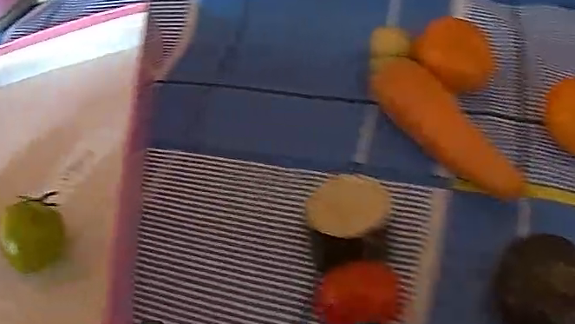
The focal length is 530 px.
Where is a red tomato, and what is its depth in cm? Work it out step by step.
Pixel: (360, 292)
Edge pixels: (316, 305), (398, 286)
Apparent span = √((398 − 316)² + (305 − 286)²) = 84 px
Real span ≈ 3.0 cm
Depth = focal length × real span / apparent span = 530 × 3.0 / 84 = 18.9 cm
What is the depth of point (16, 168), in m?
0.291
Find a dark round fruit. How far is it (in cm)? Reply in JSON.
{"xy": [548, 284], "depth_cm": 16.4}
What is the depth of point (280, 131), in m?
0.269
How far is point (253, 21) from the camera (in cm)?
32.6
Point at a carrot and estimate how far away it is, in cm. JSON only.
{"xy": [408, 92], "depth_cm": 23.9}
